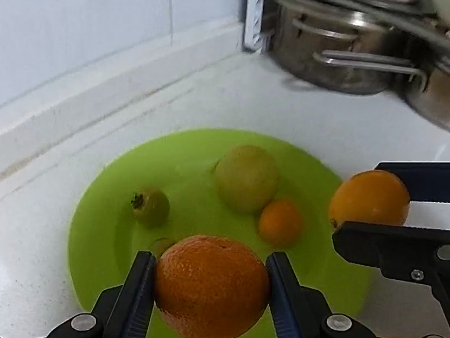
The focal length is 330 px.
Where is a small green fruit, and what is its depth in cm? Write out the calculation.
Pixel: (151, 206)
Endpoints: (146, 189), (156, 227)
Size in the image = sqrt((156 - 146)^2 + (227 - 189)^2) = 39 px
Actual size: about 2.9 cm
Distance from the camera = focal length * actual size / size in the image = 330 * 2.9 / 39 = 24.5 cm
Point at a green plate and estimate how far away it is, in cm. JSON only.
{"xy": [105, 218], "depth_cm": 23.8}
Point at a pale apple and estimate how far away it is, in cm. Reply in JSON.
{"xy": [246, 179], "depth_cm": 23.3}
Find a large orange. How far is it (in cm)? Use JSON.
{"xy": [211, 286], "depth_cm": 9.5}
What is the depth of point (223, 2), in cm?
42.0
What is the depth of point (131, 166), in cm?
27.4
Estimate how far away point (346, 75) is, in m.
0.38
